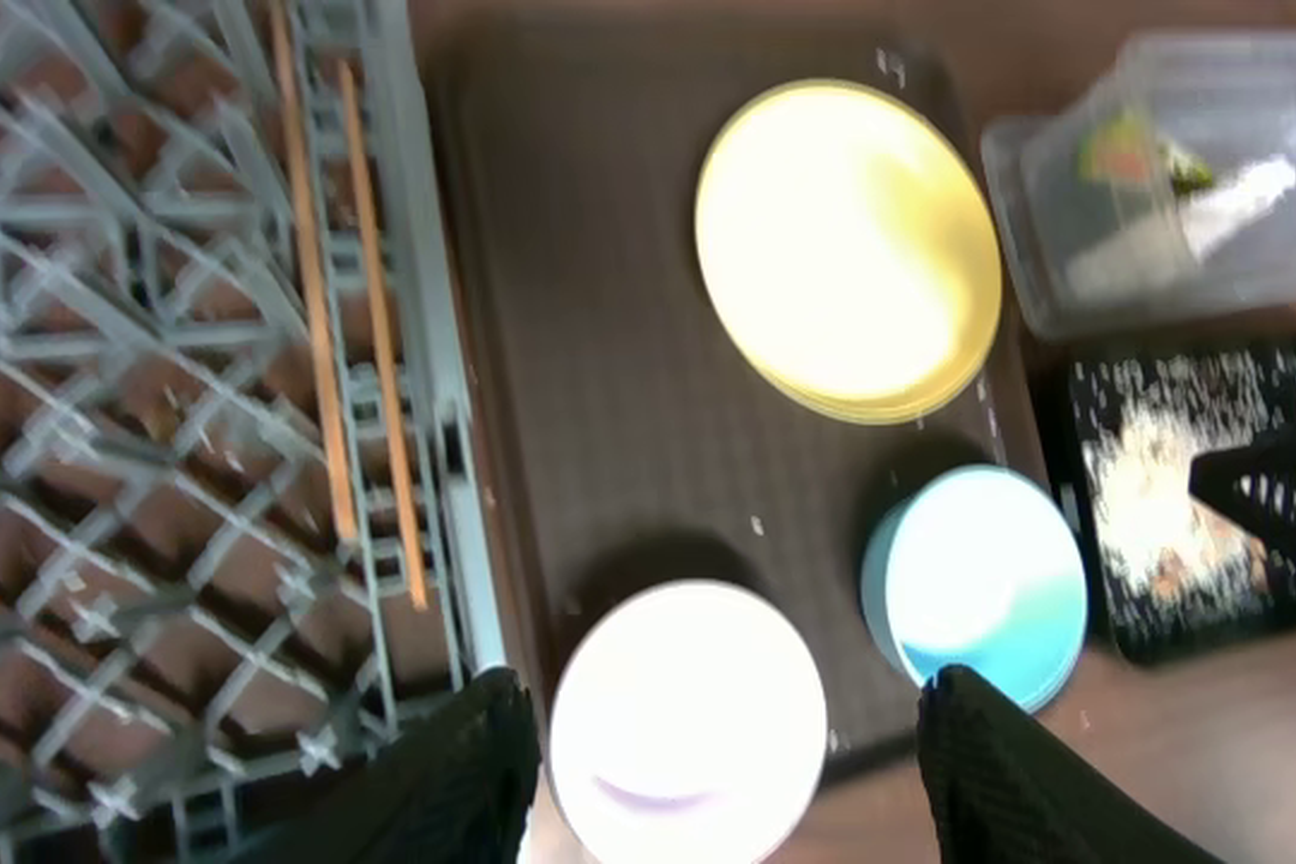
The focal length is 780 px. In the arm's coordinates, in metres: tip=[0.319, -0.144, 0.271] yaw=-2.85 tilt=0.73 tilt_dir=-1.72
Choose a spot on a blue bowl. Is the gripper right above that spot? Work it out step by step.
Blue bowl: pixel (970, 565)
Going straight down, the gripper lands at: (497, 615)
Error right in the image ≈ 0.253 m
Error up in the image ≈ 0.025 m
Image right, in the arm's axes = (cos(yaw), sin(yaw)) = (cos(-2.85), sin(-2.85)) = (-0.958, -0.287)
Image up, in the arm's axes = (-sin(yaw), cos(yaw)) = (0.287, -0.958)
Move = error right × image right + error up × image up = 0.253 × (-0.958, -0.287) + 0.025 × (0.287, -0.958) = (-0.235, -0.097) m
Target = tip + move = (0.319, -0.144) + (-0.235, -0.097) = (0.084, -0.241) m
Distance to move = √((-0.235)² + (-0.097)²) = 0.254 m
Lined up (within 0.02 m)? 0.254 ≥ 0.02, so no
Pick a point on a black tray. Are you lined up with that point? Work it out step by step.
Black tray: pixel (668, 476)
Going straight down, the gripper lands at: (497, 615)
Error right in the image ≈ 0.078 m
Error up in the image ≈ 0.066 m
Image right, in the arm's axes = (cos(yaw), sin(yaw)) = (cos(-2.85), sin(-2.85)) = (-0.958, -0.287)
Image up, in the arm's axes = (-sin(yaw), cos(yaw)) = (0.287, -0.958)
Move = error right × image right + error up × image up = 0.078 × (-0.958, -0.287) + 0.066 × (0.287, -0.958) = (-0.056, -0.086) m
Target = tip + move = (0.319, -0.144) + (-0.056, -0.086) = (0.263, -0.230) m
Distance to move = √((-0.056)² + (-0.086)²) = 0.103 m
Lined up (within 0.02 m)? 0.103 ≥ 0.02, so no
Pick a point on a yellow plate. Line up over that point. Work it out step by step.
Yellow plate: pixel (848, 253)
Going straight down, the gripper lands at: (497, 615)
Error right in the image ≈ 0.179 m
Error up in the image ≈ 0.197 m
Image right, in the arm's axes = (cos(yaw), sin(yaw)) = (cos(-2.85), sin(-2.85)) = (-0.958, -0.287)
Image up, in the arm's axes = (-sin(yaw), cos(yaw)) = (0.287, -0.958)
Move = error right × image right + error up × image up = 0.179 × (-0.958, -0.287) + 0.197 × (0.287, -0.958) = (-0.115, -0.240) m
Target = tip + move = (0.319, -0.144) + (-0.115, -0.240) = (0.204, -0.384) m
Distance to move = √((-0.115)² + (-0.240)²) = 0.266 m
Lined up before the move (within 0.02 m)? 0.266 ≥ 0.02, so no
